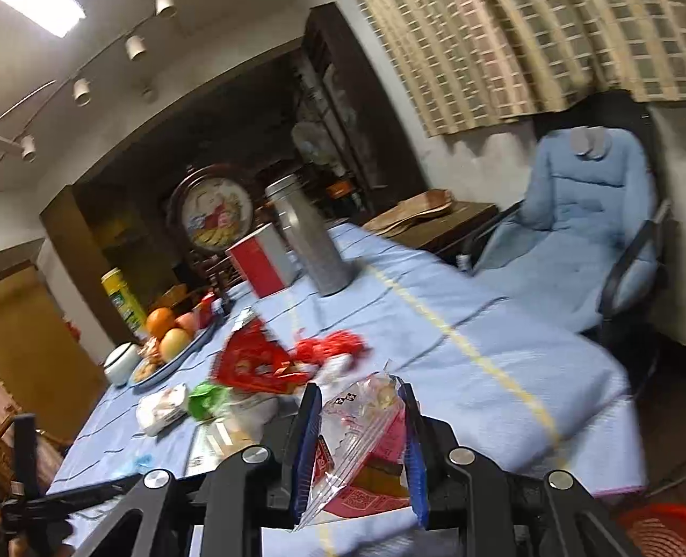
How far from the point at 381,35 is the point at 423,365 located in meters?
1.60

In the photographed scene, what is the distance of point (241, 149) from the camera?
4.17 meters

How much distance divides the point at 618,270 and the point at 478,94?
757 mm

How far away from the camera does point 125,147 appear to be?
7.381 feet

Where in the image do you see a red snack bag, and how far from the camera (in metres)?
(251, 364), 0.313 metres

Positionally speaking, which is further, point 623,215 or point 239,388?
point 623,215

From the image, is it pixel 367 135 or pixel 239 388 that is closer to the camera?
pixel 239 388

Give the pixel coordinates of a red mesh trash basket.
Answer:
(676, 552)

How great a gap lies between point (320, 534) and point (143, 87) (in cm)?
303.0

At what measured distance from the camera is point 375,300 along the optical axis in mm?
454

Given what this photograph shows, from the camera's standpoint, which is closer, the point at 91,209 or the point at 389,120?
the point at 389,120

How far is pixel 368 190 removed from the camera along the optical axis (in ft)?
7.79

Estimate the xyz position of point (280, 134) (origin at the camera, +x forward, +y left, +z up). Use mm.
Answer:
(4181, 870, 1982)

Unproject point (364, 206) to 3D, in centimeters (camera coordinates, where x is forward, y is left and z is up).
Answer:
(278.6, -17.9, 61.8)

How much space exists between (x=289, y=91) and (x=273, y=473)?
3.76 m

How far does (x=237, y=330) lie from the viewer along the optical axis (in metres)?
0.31

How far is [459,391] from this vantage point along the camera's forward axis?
227 mm

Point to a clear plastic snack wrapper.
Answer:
(364, 439)

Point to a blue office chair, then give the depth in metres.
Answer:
(584, 235), 0.771 metres

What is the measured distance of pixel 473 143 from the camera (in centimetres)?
131.3

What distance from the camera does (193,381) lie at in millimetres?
538
